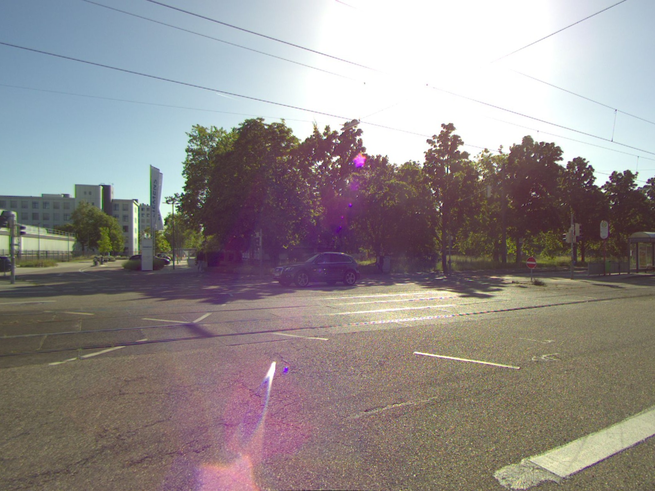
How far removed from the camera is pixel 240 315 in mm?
9049

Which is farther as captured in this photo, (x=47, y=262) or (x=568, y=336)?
(x=47, y=262)

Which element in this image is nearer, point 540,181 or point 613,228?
point 540,181

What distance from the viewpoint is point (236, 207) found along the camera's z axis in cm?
3116

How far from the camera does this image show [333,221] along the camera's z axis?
1290 inches

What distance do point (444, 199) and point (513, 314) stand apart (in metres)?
28.2

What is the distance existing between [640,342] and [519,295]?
7045mm

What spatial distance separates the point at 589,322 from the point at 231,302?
28.2 ft

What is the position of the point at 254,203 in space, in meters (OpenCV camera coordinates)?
(-5.63, -3.14, 31.28)

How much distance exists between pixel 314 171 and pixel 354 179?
16.9 ft

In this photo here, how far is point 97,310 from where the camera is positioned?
9328mm

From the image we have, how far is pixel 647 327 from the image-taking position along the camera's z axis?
8188mm

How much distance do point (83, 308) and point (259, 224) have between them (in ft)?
71.6

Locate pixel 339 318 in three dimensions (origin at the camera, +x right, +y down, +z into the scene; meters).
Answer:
(0.26, 1.51, 8.68)

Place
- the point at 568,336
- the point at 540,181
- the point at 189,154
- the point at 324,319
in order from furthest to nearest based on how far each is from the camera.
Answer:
the point at 189,154
the point at 540,181
the point at 324,319
the point at 568,336

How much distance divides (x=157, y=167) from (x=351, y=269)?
29745 mm

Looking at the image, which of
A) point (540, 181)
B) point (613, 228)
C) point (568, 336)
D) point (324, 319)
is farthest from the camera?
point (613, 228)

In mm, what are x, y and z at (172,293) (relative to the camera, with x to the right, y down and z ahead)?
(-5154, 1540, 13379)

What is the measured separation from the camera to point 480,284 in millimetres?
18107

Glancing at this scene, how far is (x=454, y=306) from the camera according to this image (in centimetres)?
1092

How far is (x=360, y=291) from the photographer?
14.3 meters

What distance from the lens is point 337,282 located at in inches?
779

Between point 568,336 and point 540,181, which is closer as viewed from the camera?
point 568,336
